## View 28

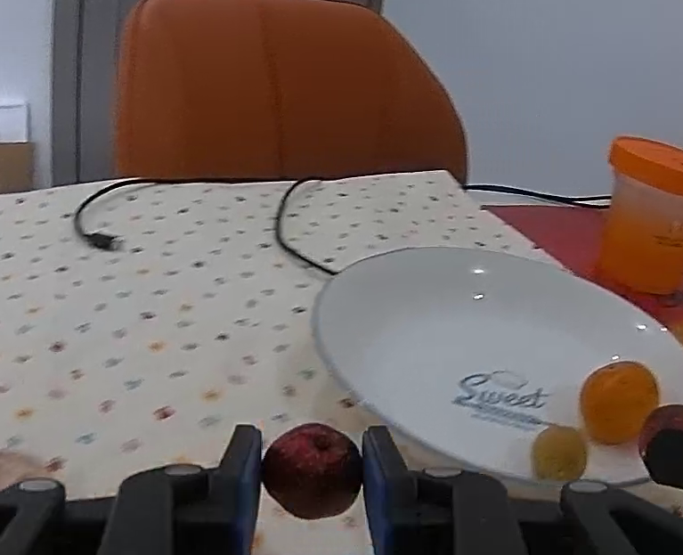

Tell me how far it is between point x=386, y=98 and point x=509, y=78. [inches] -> 25.8
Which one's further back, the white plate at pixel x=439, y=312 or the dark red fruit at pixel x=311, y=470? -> white plate
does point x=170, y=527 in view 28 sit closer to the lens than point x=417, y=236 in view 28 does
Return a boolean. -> true
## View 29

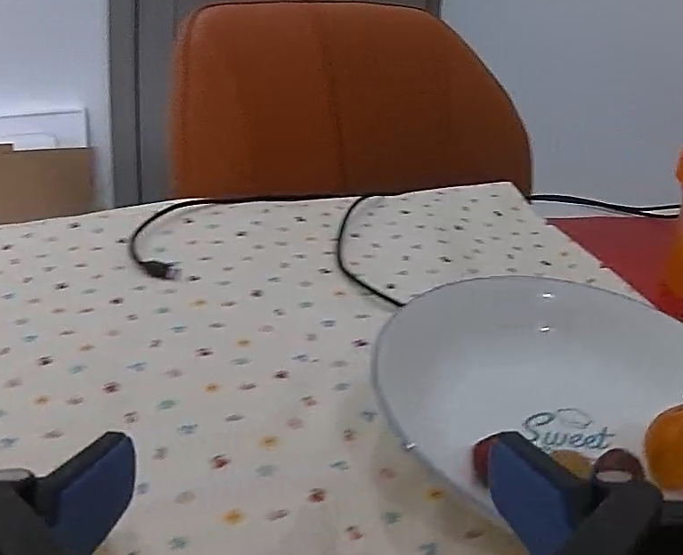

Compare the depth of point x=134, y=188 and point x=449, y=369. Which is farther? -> point x=134, y=188
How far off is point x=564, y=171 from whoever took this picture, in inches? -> 53.7
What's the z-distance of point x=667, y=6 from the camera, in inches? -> 39.4
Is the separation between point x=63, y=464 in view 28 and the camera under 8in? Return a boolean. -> false
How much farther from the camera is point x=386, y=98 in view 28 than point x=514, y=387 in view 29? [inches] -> 18.2
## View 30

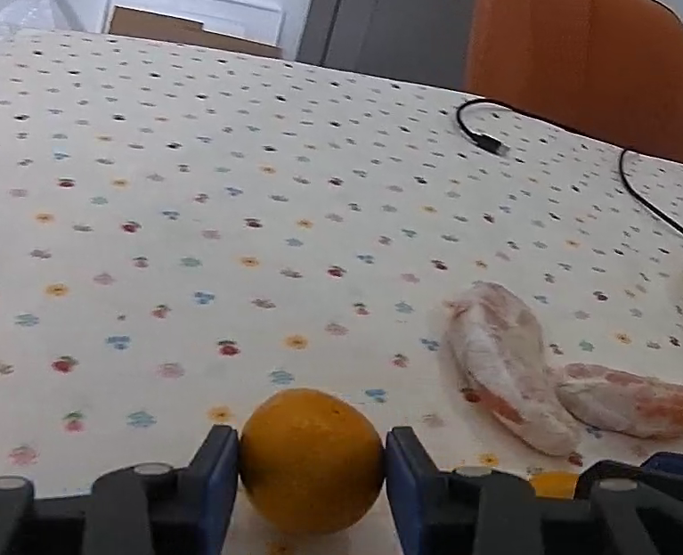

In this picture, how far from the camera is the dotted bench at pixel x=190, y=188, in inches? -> 12.5
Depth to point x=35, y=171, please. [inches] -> 11.6
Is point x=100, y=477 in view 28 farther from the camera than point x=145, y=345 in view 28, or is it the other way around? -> point x=145, y=345 in view 28
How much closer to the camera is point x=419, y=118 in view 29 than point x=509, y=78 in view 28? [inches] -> 22.6
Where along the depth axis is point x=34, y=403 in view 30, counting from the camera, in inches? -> 7.3
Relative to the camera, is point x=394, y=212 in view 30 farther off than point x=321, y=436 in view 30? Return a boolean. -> true
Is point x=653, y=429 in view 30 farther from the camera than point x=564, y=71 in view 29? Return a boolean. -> false
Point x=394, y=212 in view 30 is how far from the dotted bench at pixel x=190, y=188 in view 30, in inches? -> 4.3
